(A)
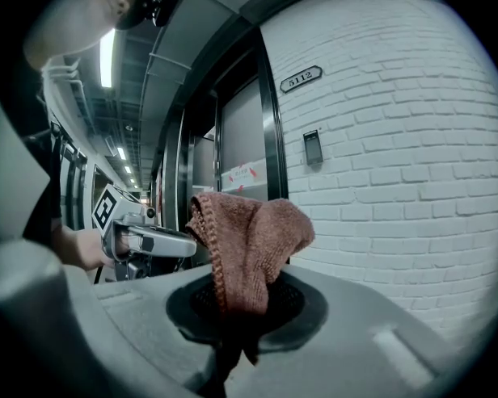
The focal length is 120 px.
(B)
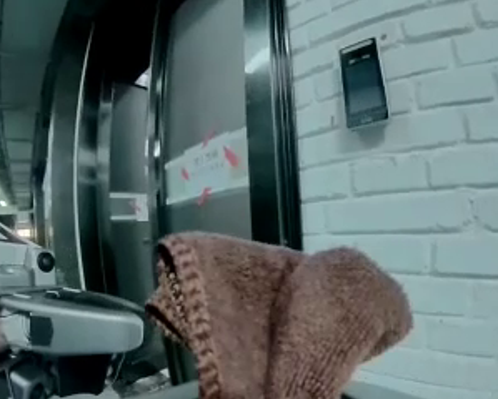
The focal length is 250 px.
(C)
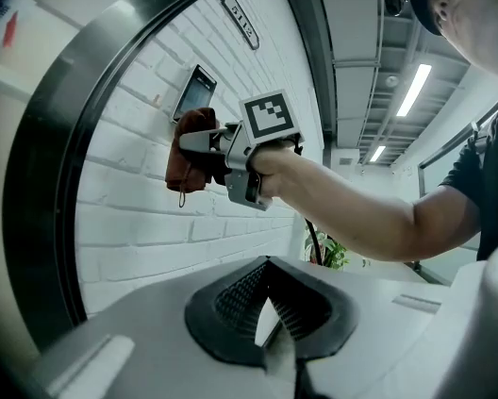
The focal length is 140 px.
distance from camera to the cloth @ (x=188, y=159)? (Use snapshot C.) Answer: 22cm
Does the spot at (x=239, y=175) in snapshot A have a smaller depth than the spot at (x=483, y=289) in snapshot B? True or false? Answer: False
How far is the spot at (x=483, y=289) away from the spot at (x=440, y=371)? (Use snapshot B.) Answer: 15cm
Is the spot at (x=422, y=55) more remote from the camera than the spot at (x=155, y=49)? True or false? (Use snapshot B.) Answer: False
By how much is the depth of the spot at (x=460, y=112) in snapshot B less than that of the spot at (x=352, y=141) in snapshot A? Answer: 8cm
